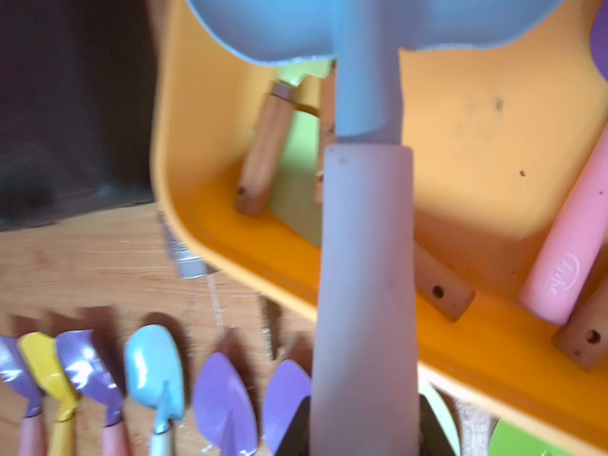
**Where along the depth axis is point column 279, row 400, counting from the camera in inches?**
11.3 inches

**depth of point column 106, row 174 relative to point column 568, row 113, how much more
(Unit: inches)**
4.6 inches

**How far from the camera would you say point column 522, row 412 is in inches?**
5.4 inches

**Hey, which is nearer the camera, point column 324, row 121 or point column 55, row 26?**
point column 324, row 121

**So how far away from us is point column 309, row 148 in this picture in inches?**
9.7 inches

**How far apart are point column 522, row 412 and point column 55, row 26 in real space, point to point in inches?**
14.8 inches

